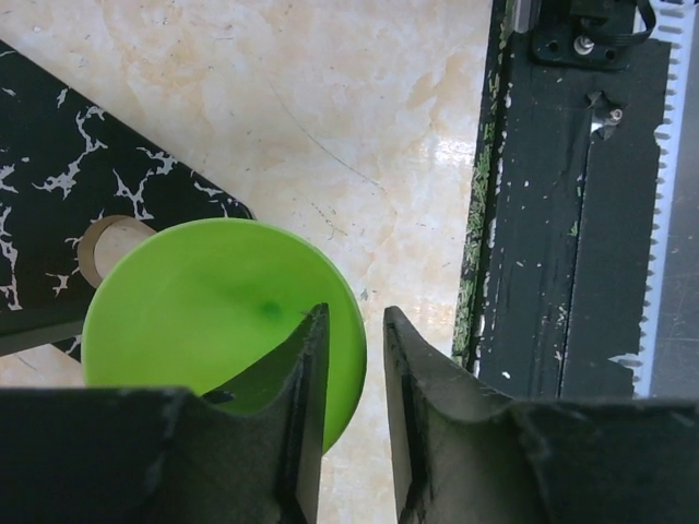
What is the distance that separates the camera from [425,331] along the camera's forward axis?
0.294m

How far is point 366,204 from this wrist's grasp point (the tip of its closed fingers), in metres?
0.153

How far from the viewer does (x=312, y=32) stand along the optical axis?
287 millimetres

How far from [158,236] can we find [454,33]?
261mm

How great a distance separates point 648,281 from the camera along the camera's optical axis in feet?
0.980

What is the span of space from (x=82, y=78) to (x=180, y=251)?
223 mm

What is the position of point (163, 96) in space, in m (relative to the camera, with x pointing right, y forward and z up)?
(-0.128, 0.282, 0.111)

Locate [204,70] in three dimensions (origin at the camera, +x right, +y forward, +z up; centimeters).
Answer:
(-10.1, 28.3, 12.9)

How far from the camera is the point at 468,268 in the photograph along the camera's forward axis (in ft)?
0.976

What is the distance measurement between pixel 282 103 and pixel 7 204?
0.594ft

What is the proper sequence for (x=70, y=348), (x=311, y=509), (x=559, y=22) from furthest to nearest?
(x=559, y=22), (x=70, y=348), (x=311, y=509)

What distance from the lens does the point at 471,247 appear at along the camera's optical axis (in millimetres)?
297

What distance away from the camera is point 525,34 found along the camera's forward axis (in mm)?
294

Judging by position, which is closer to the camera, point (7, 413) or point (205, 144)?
point (7, 413)

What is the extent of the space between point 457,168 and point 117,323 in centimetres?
23.4

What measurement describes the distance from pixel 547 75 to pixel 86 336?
12.33 inches

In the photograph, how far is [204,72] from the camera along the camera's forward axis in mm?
283

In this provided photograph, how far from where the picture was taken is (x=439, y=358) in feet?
0.320

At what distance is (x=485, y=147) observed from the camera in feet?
0.971

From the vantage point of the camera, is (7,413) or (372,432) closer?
(7,413)

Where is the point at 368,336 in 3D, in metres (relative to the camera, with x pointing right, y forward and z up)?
(0.009, 0.291, -0.050)

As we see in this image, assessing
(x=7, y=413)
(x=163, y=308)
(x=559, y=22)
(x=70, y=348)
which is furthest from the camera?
(x=559, y=22)

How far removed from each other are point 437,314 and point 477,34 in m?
0.197

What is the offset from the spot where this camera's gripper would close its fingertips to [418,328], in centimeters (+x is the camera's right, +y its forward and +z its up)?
(4.3, 14.5, -2.6)

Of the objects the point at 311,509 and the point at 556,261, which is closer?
the point at 311,509

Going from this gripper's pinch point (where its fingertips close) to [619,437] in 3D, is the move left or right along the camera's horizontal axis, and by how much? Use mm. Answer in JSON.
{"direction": "right", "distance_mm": 19}

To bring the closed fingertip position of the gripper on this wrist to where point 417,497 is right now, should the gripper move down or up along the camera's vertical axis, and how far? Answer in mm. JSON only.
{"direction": "down", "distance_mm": 23}
